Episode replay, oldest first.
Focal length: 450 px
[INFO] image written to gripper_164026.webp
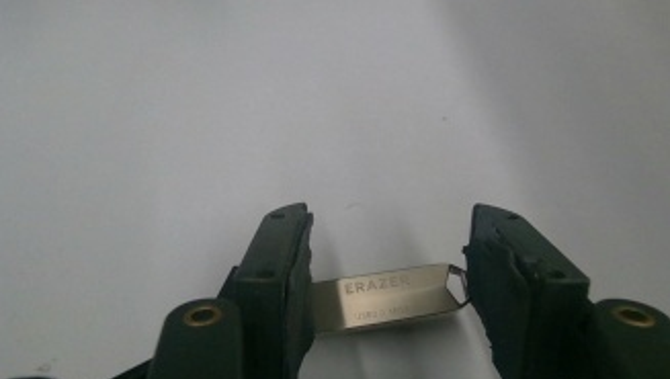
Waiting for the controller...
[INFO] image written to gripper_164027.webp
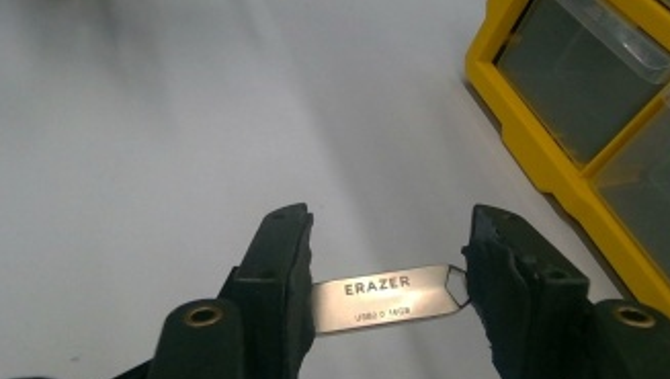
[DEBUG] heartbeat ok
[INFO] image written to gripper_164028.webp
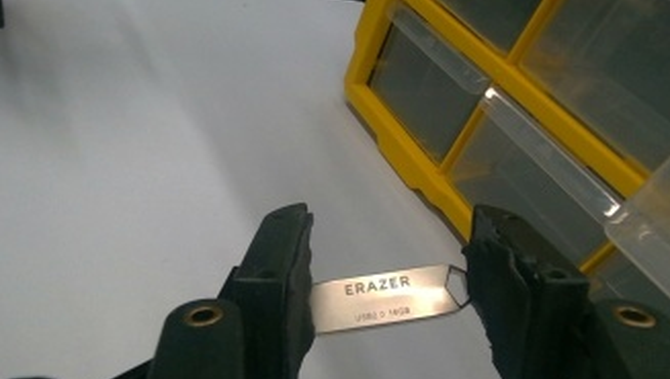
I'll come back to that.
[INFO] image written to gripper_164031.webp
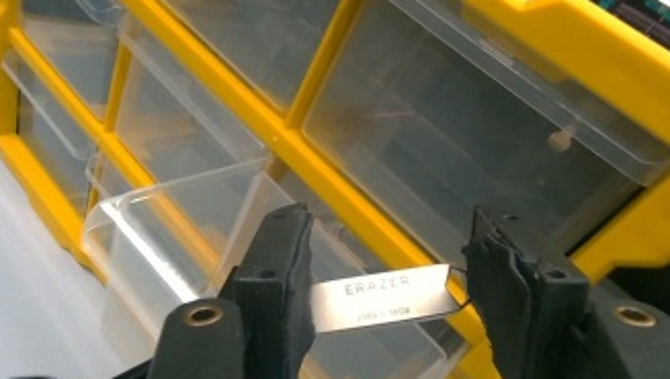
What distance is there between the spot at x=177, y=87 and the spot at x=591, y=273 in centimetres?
Roughly 19.6 centimeters

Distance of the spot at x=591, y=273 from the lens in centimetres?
Roughly 12.9 centimeters

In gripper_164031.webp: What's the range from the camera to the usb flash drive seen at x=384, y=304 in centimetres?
Roughly 8.4 centimeters

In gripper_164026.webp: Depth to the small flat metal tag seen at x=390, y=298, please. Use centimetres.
Roughly 9.1 centimeters

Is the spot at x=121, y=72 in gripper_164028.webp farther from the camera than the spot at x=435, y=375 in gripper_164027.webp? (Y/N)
Y

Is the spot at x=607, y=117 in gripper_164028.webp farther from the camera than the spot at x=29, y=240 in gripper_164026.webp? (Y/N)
Y

